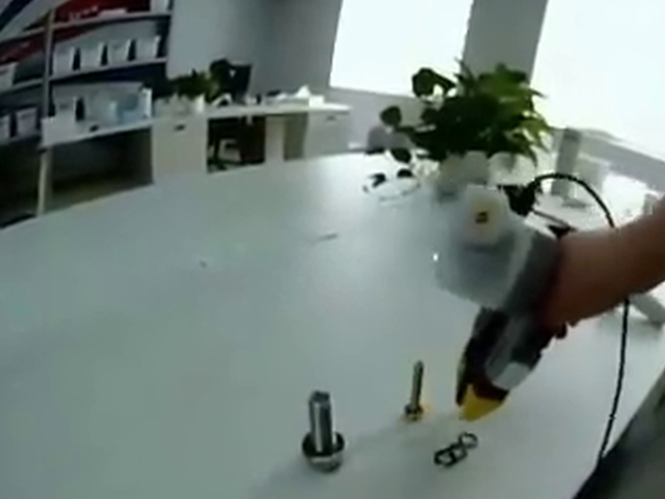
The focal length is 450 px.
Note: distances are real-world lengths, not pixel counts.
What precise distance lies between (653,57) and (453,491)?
273.6cm

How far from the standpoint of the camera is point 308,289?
2.070ft

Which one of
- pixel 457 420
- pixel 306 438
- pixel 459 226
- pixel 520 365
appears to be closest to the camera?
pixel 459 226

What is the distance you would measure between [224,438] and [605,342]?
48.9 centimetres

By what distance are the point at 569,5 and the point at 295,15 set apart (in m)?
3.31

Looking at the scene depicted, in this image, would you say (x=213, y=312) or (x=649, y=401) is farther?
(x=213, y=312)

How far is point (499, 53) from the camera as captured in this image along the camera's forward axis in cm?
285.1

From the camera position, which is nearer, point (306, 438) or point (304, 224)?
point (306, 438)

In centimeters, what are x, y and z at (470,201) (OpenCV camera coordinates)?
(8.5, -3.2, 27.2)

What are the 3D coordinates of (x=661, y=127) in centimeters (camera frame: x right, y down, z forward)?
(181.5, -80.7, 200.8)

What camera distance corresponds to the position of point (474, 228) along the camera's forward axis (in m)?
0.27

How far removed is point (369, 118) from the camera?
4.08 m

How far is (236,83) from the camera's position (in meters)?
3.64

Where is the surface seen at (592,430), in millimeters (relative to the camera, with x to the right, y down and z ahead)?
(252, 177, 359)

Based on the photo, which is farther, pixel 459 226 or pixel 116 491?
pixel 116 491

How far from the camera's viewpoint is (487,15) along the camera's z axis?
2873 millimetres

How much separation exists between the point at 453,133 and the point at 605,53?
2.01 meters

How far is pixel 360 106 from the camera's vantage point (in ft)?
13.60

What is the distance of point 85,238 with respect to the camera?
833 millimetres

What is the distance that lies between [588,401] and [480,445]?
0.497 ft

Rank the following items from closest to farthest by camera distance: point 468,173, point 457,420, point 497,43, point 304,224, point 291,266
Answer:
point 457,420 → point 291,266 → point 304,224 → point 468,173 → point 497,43

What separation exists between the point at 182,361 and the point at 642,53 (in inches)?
109.95

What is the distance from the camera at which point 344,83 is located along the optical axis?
432.6cm
